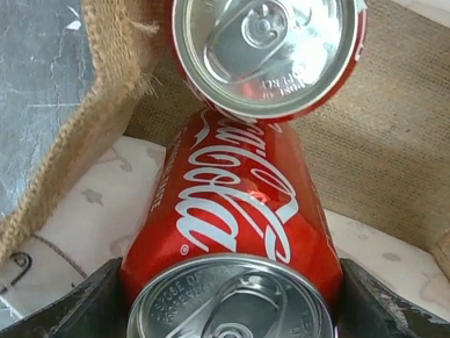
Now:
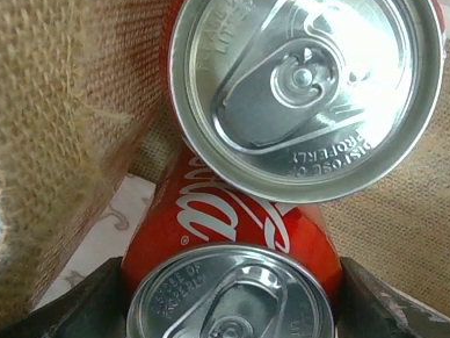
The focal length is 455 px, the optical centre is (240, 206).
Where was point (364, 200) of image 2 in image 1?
[338, 147]
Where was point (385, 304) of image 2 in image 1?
on the gripper
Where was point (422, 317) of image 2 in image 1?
on the gripper
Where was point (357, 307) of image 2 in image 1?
on the gripper
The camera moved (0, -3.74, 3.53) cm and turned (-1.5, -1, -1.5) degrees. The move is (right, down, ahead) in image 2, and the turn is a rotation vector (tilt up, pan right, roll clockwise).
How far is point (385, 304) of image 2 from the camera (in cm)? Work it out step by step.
In image 1: it moves with the camera, so can't triangulate
Depth ≈ 10.0 cm
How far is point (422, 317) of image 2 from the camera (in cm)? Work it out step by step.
In image 1: it moves with the camera, so can't triangulate
Depth ≈ 9.4 cm
